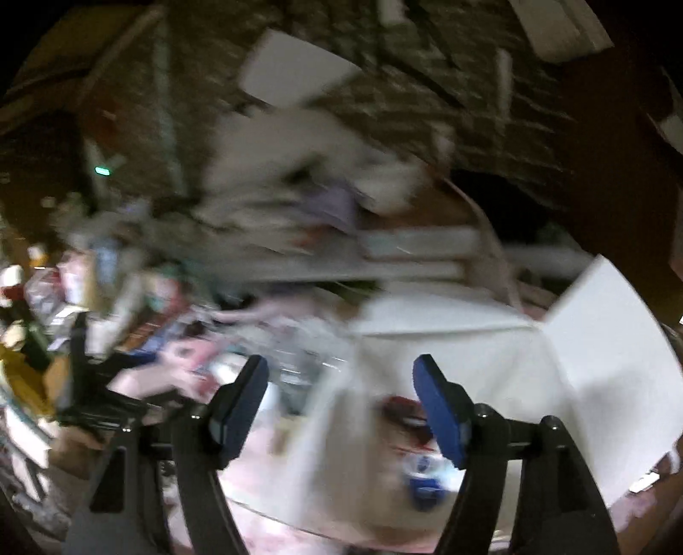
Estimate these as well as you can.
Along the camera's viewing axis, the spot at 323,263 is 388 mm out.
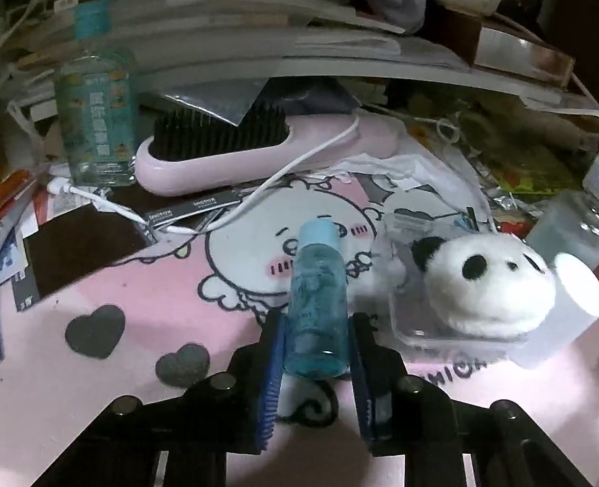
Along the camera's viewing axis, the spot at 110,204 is 162 mm out.
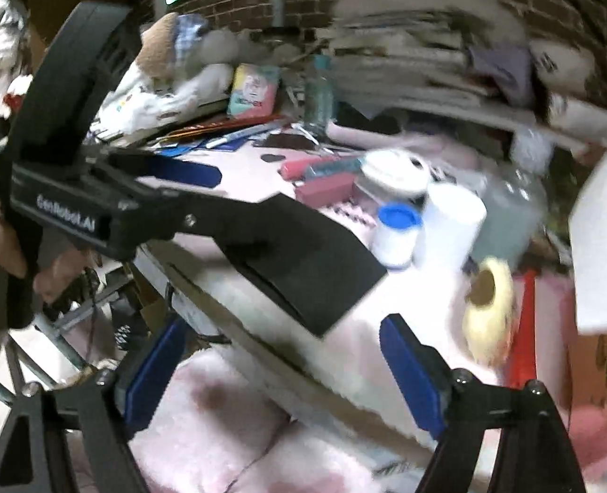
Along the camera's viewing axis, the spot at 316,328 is 147 mm out.
